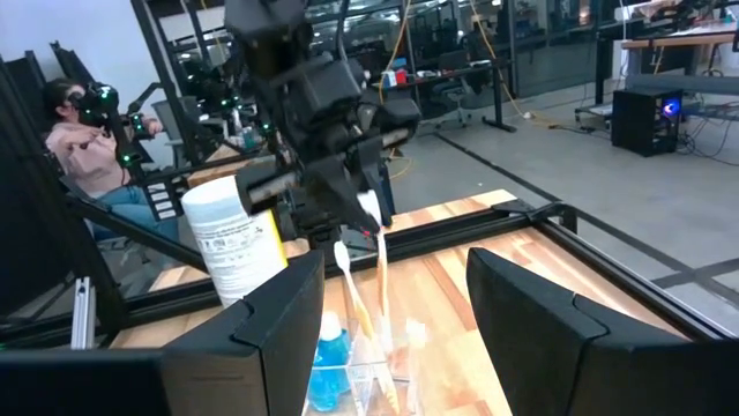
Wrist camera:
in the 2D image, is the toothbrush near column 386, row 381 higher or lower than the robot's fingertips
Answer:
lower
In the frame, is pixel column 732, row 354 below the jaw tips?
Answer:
yes
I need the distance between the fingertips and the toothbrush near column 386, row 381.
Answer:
314 millimeters
